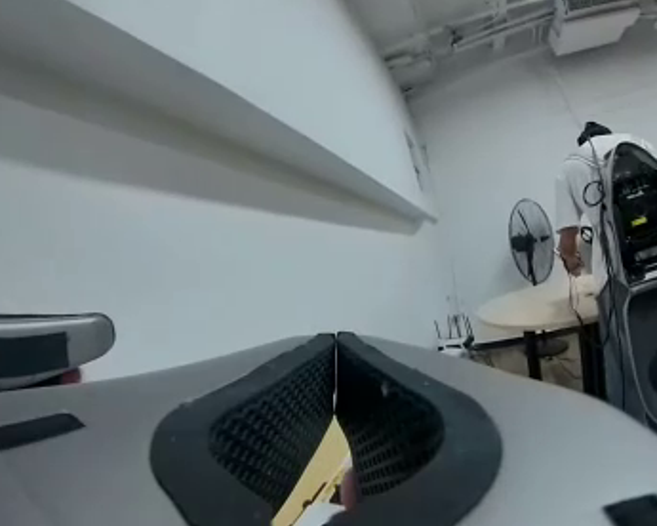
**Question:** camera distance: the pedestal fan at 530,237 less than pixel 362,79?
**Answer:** no

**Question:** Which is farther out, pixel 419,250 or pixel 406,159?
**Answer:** pixel 419,250

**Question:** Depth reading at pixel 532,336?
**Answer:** approximately 1.46 m

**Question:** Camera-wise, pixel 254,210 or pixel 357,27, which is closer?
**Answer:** pixel 254,210

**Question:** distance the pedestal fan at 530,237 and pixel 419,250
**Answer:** approximately 1.05 m

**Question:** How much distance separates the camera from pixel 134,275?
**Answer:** approximately 0.42 m

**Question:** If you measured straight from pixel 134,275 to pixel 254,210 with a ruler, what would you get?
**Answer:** approximately 0.34 m

